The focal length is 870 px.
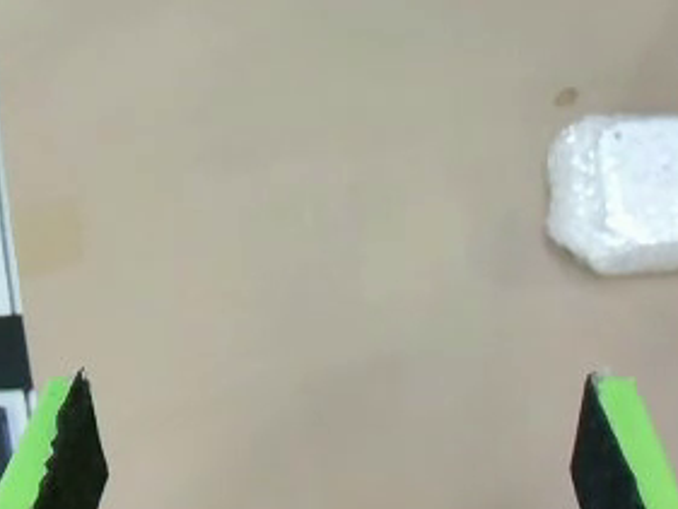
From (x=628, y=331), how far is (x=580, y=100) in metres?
0.145

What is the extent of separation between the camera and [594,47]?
530 millimetres

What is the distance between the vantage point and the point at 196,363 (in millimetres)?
497

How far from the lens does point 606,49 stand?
20.86 inches

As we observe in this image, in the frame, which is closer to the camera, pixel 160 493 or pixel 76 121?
pixel 160 493

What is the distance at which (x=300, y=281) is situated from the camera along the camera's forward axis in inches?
19.89

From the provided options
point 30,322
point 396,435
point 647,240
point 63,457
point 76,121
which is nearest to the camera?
point 63,457

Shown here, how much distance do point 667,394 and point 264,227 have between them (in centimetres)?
25.3

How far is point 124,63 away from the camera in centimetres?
55.5

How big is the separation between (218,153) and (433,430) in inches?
8.29

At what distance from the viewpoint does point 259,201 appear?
521 millimetres

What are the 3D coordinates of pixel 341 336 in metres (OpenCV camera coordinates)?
(0.002, 0.047, 0.495)

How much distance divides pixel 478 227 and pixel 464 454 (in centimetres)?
13.0

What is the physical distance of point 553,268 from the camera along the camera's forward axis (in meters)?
0.494

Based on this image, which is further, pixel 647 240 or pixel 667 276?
pixel 667 276

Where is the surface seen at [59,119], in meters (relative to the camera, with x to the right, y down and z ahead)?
(-0.183, -0.086, 0.548)

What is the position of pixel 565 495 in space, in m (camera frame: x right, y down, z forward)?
(0.124, 0.134, 0.460)

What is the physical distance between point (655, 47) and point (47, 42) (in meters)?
0.407

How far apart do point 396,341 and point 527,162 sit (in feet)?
0.433

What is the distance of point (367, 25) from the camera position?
54.8cm

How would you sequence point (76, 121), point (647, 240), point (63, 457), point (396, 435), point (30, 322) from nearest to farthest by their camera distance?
point (63, 457) → point (647, 240) → point (396, 435) → point (30, 322) → point (76, 121)

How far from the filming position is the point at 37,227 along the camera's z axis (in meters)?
0.528
